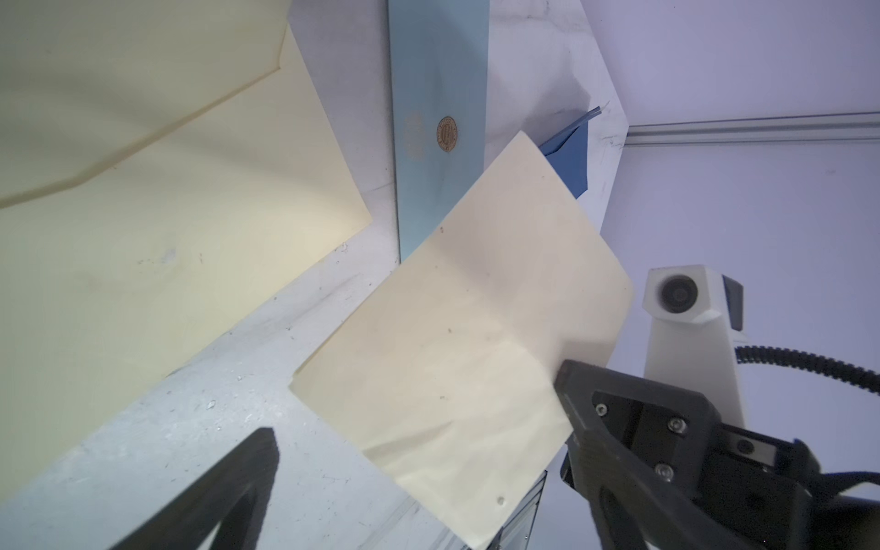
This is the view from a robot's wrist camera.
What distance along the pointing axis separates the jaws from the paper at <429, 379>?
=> 2.3 cm
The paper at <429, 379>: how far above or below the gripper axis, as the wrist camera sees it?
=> 0.3 cm up
